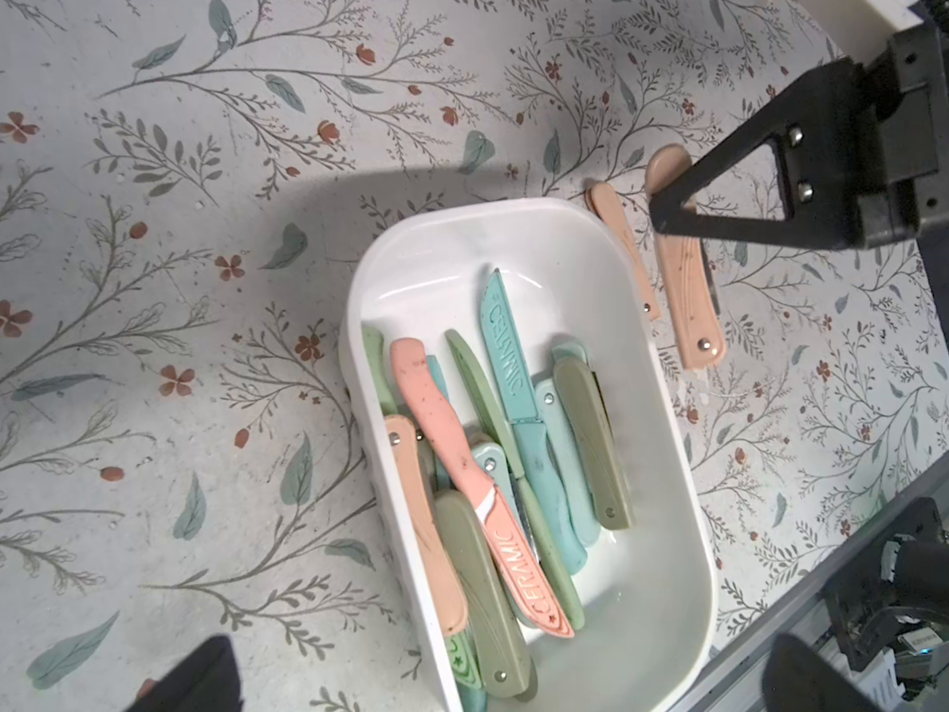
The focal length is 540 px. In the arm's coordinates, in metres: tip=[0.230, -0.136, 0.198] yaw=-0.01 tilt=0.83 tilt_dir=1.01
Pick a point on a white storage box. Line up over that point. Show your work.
White storage box: at (613, 674)
Where the gripper would land: (302, 548)
Offset right in the image ≈ 0.162 m
Offset up in the image ≈ -0.069 m
Image right, in the arm's axes = (cos(yaw), sin(yaw)) = (cos(-0.01), sin(-0.01)) = (1.000, -0.010)
Image up, in the arm's axes = (-sin(yaw), cos(yaw)) = (0.010, 1.000)
Move = offset right * image right + offset up * image up = 0.162 * (1.000, -0.010) + (-0.069) * (0.010, 1.000) = (0.161, -0.071) m
Goal = tip + move = (0.230, -0.136) + (0.161, -0.071) = (0.391, -0.207) m
Length of the move = sqrt(0.161^2 + (-0.071)^2) = 0.176 m
Lined up before moving (within 0.02 m)? 0.176 >= 0.02, so no
